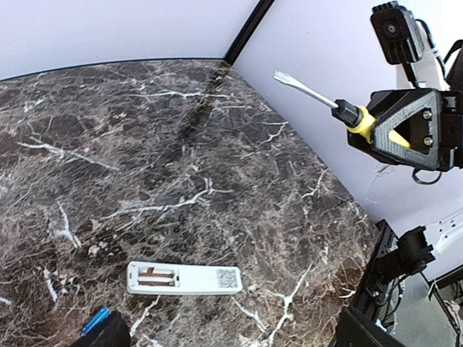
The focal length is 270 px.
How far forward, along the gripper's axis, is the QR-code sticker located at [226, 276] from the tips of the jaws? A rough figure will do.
roughly 20 cm
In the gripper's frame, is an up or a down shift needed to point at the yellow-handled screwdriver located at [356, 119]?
up
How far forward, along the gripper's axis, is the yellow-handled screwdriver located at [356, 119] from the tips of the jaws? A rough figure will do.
roughly 9 cm
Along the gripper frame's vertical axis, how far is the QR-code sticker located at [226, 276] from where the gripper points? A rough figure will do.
down: 16 cm
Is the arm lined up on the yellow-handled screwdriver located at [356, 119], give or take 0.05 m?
no
